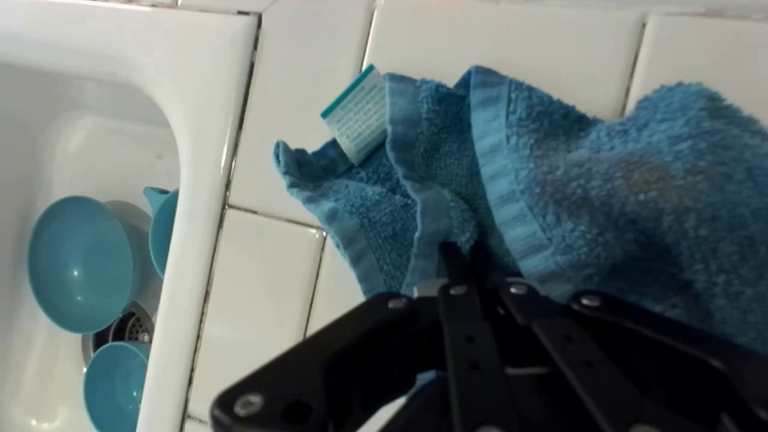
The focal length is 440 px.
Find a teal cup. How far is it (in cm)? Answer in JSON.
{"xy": [161, 197], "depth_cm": 40.4}
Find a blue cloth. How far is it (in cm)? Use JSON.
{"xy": [614, 206], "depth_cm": 14.0}
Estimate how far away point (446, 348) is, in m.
0.096
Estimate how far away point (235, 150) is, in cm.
22.2
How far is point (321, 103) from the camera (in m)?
0.206
